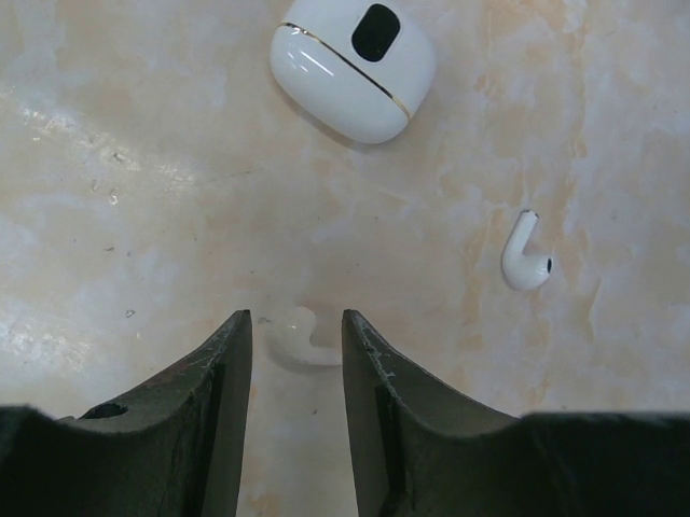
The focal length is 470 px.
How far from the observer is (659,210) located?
0.218m

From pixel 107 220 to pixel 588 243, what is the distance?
0.632 feet

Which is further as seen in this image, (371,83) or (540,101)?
(540,101)

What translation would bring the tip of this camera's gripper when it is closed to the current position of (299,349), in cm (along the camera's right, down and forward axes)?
(-0.2, 1.2, 2.4)

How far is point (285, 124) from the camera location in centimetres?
16.6

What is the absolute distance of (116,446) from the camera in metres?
0.041

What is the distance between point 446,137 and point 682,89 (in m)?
0.118

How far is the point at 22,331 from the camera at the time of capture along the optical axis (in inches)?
5.67

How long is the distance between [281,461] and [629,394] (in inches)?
6.32

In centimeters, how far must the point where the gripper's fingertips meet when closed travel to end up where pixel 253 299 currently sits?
2.6

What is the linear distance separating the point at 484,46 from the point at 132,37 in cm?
13.1

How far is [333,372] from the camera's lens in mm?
177

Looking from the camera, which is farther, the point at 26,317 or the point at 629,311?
the point at 629,311

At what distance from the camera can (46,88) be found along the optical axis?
5.58 inches

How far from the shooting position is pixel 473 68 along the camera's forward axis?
0.610 ft

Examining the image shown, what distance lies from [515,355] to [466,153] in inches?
3.42

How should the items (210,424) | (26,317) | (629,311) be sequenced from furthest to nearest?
(629,311)
(26,317)
(210,424)

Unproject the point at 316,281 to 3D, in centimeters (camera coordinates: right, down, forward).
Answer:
(-1.1, 0.9, 17.3)

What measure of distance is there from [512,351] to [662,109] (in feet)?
0.416

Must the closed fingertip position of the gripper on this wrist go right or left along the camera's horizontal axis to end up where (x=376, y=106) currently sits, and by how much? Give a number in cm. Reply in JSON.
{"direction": "right", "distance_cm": 2.5}

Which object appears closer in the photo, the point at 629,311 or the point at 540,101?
the point at 540,101

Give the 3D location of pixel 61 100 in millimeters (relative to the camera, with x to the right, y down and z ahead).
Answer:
(-91, -51, 143)

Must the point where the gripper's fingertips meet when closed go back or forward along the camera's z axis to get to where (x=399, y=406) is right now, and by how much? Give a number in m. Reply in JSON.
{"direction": "back", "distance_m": 0.068}

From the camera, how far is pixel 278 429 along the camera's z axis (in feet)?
0.565

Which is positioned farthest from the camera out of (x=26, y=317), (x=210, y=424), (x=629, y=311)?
(x=629, y=311)

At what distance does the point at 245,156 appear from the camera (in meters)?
0.162

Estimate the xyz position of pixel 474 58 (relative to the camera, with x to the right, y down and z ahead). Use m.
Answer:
(0.050, -0.078, 0.186)
